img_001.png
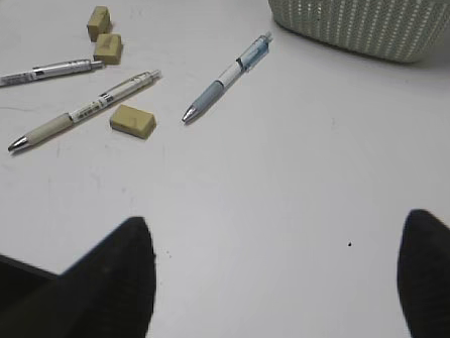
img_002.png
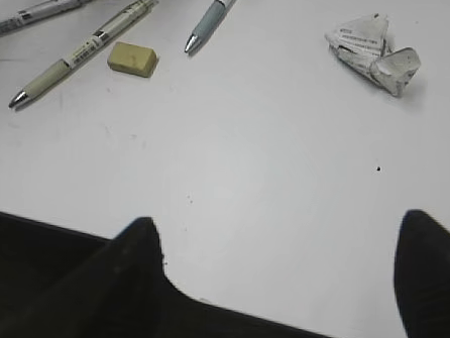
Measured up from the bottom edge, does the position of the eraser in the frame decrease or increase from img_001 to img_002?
increase

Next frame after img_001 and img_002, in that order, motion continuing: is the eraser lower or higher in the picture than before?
higher

